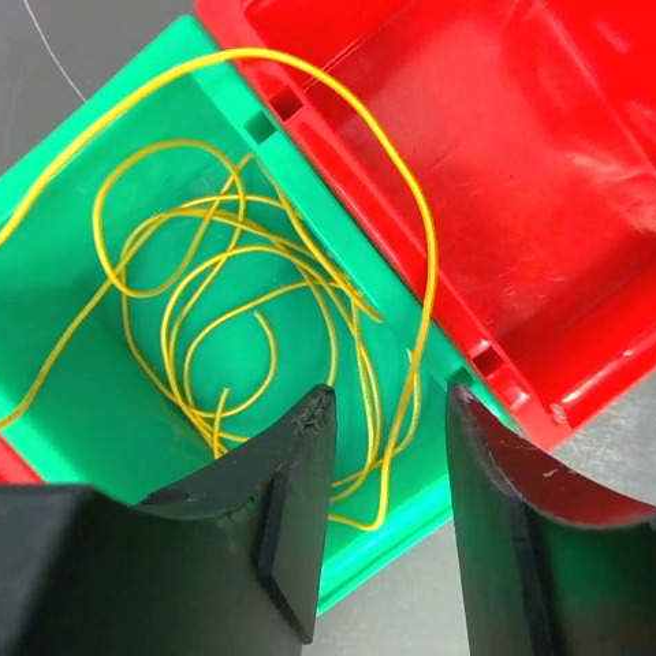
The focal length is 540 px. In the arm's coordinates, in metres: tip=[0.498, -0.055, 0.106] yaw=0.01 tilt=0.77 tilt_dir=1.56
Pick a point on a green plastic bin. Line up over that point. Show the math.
Green plastic bin: pixel (100, 427)
Going straight down, the gripper lands at: (388, 356)
Gap right in the image ~ -0.100 m
Gap up in the image ~ -0.018 m
Image right, in the arm's axes = (cos(yaw), sin(yaw)) = (cos(0.01), sin(0.01)) = (1.000, 0.010)
Image up, in the arm's axes = (-sin(yaw), cos(yaw)) = (-0.010, 1.000)
Move = gap right * image right + gap up * image up = -0.100 * (1.000, 0.010) + (-0.018) * (-0.010, 1.000) = (-0.100, -0.019) m
Goal = tip + move = (0.498, -0.055) + (-0.100, -0.019) = (0.398, -0.074) m
Length of the move = sqrt((-0.100)**2 + (-0.019)**2) = 0.102 m
Lined up before the move (within 0.02 m)? 0.102 >= 0.02, so no
